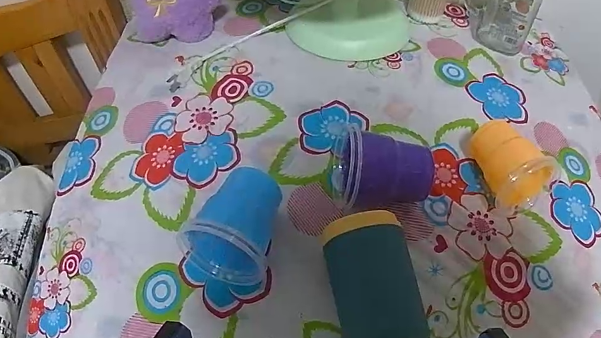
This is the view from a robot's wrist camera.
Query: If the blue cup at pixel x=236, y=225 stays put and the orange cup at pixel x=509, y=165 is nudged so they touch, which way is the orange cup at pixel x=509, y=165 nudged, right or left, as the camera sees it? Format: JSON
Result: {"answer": "left"}
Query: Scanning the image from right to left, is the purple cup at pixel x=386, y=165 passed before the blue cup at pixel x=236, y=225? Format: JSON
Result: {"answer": "yes"}
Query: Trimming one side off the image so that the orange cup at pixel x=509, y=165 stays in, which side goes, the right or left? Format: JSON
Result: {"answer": "left"}
